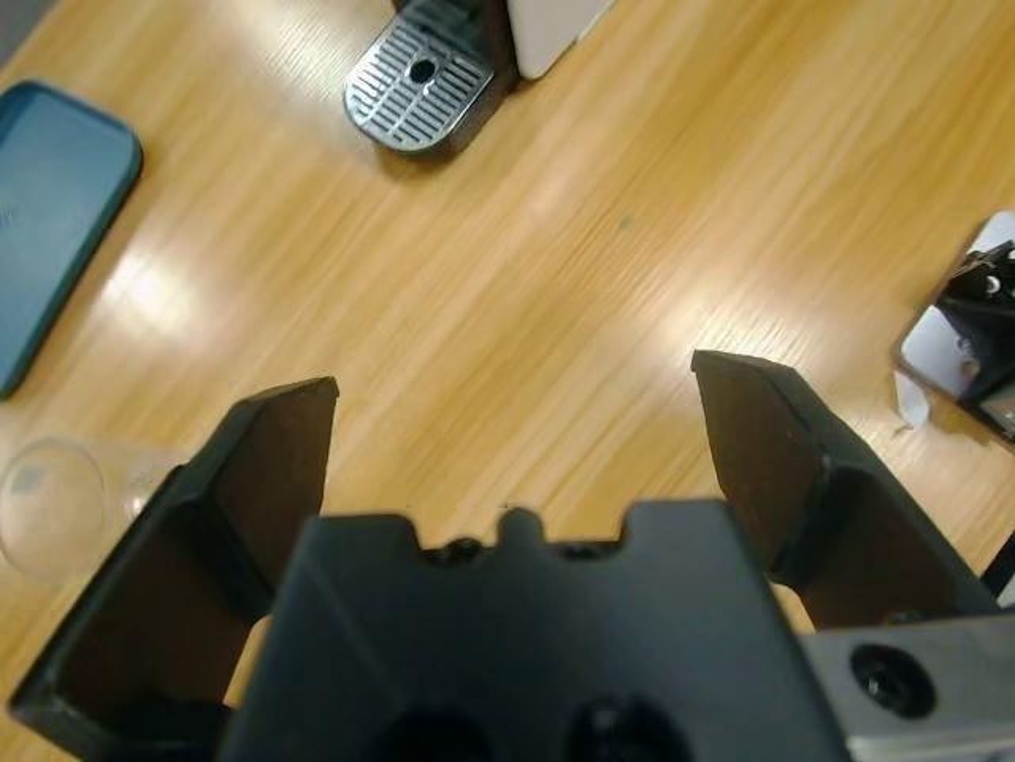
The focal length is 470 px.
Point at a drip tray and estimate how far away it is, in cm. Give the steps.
Pixel: (421, 94)
Edges: (380, 142), (469, 34)
Span in pixels = sqrt((469 - 380)**2 + (142 - 34)**2) = 140 px
Physical span ~ 8.5 cm
Distance from the camera = focal length * physical span / span in pixels = 470 * 8.5 / 140 = 28.5 cm
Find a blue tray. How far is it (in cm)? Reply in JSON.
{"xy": [68, 157], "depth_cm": 35.2}
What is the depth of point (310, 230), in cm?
32.2
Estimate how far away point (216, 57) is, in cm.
34.8
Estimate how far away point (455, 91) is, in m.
0.292
